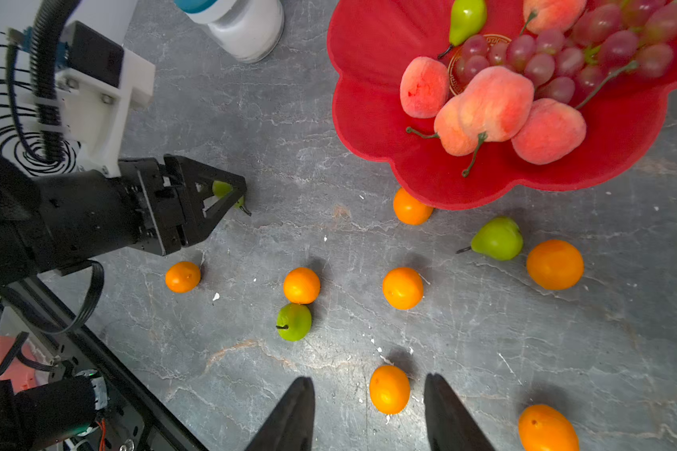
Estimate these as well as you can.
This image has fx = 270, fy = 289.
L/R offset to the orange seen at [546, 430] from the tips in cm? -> right: 11.4 cm
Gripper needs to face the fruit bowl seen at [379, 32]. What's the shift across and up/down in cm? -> right: 1.5 cm and up: 13.4 cm
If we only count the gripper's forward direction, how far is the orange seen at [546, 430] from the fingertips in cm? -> ~3.5 cm
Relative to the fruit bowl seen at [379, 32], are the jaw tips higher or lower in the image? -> lower
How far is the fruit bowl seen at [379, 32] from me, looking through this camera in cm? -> ~24.4 cm
